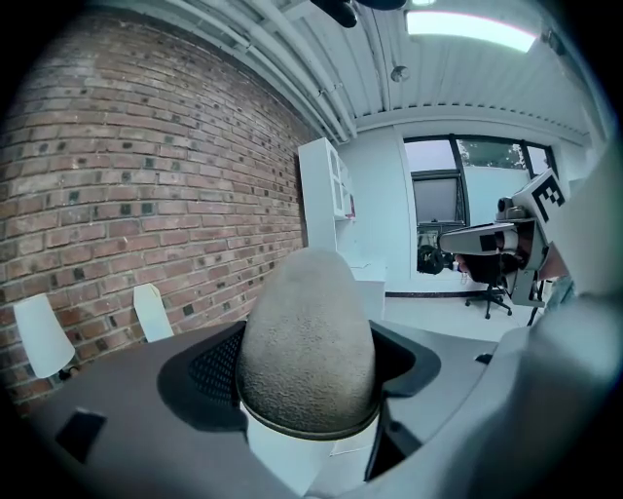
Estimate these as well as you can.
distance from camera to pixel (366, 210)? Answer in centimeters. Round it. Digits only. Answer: 210
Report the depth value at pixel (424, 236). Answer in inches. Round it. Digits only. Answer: 80
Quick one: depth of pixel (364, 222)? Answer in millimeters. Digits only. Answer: 2143
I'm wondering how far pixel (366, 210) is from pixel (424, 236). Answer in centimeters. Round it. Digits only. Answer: 109
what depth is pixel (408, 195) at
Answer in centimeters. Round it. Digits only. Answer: 184
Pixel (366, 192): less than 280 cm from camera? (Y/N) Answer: Y.
